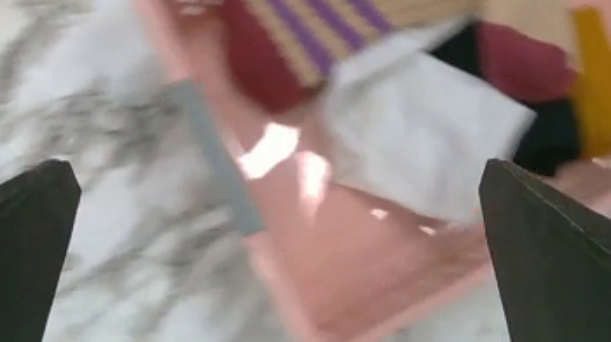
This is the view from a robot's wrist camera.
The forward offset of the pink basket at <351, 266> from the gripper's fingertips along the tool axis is 3.5 in.
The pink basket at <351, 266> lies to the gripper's right.
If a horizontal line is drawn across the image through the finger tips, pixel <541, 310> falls below it.
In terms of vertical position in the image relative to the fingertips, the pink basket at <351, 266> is further down.
